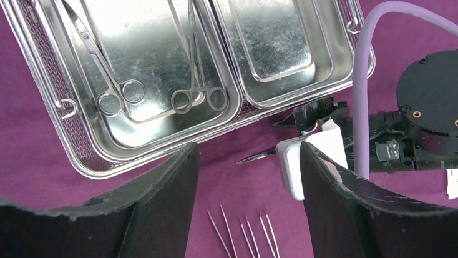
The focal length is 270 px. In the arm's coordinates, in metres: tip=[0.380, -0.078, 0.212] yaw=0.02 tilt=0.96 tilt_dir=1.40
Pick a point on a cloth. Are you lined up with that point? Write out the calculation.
Cloth: at (32, 177)
Spot straight below the gripper: (215, 138)
Error right in the picture ≈ -0.190 m
Error up in the picture ≈ -0.042 m
Picture right, in the arm's axes = (cos(yaw), sin(yaw)) = (cos(0.02), sin(0.02)) = (1.000, 0.020)
Picture up, in the arm's axes = (-sin(yaw), cos(yaw)) = (-0.020, 1.000)
Move = error right × picture right + error up × picture up = -0.190 × (1.000, 0.020) + (-0.042) × (-0.020, 1.000) = (-0.189, -0.046) m
Target = tip + move = (0.380, -0.078) + (-0.189, -0.046) = (0.191, -0.124) m
Distance to move = √((-0.189)² + (-0.046)²) = 0.195 m
Lined up (within 0.02 m)? 0.195 ≥ 0.02, so no
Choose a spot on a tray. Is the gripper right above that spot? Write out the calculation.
Tray: at (103, 156)
Spot straight below the gripper: (215, 138)
Error right in the picture ≈ -0.107 m
Error up in the picture ≈ -0.017 m
Picture right, in the arm's axes = (cos(yaw), sin(yaw)) = (cos(0.02), sin(0.02)) = (1.000, 0.020)
Picture up, in the arm's axes = (-sin(yaw), cos(yaw)) = (-0.020, 1.000)
Move = error right × picture right + error up × picture up = -0.107 × (1.000, 0.020) + (-0.017) × (-0.020, 1.000) = (-0.107, -0.019) m
Target = tip + move = (0.380, -0.078) + (-0.107, -0.019) = (0.273, -0.097) m
Distance to move = √((-0.107)² + (-0.019)²) = 0.109 m
Lined up (within 0.02 m)? 0.109 ≥ 0.02, so no
